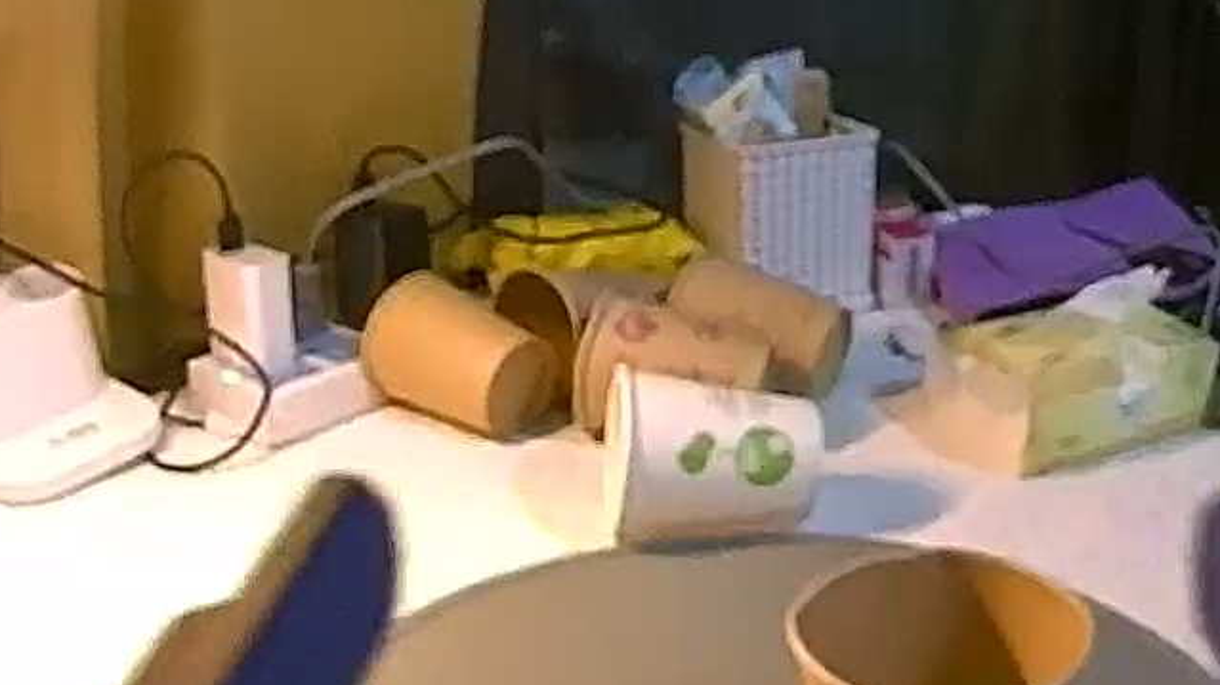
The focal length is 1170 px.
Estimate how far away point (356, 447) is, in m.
0.523
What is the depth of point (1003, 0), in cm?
124.2
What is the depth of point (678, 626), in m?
0.398
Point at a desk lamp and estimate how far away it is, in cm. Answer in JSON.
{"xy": [35, 415], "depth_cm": 46.0}
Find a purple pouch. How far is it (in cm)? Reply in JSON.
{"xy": [1010, 258], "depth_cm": 73.0}
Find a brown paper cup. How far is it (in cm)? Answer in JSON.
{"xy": [938, 664], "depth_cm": 29.8}
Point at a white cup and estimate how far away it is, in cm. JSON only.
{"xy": [694, 456], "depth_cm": 44.4}
